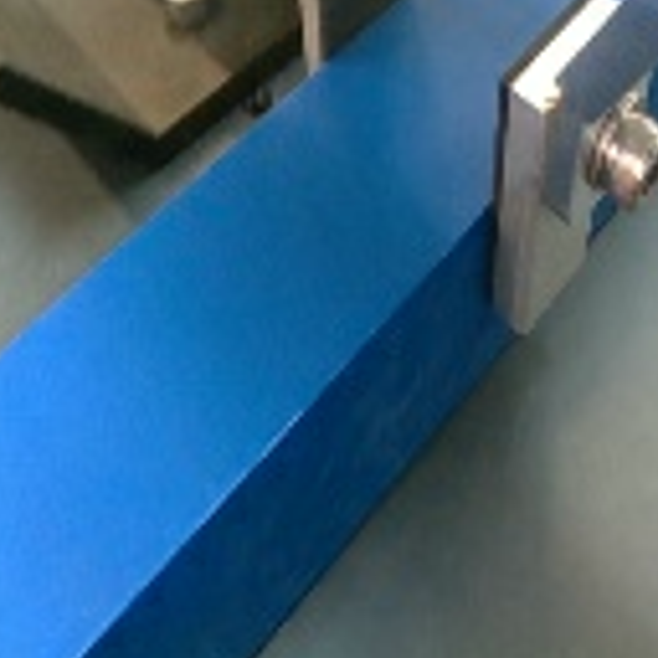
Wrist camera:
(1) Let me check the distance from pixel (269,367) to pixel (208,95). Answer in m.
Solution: 0.093
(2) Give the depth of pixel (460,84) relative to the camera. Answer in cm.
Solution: 13.3
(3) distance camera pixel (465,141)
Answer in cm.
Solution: 12.6
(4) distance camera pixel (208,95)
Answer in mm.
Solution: 188
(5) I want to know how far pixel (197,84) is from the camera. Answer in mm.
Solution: 190
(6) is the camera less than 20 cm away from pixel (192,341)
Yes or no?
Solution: yes
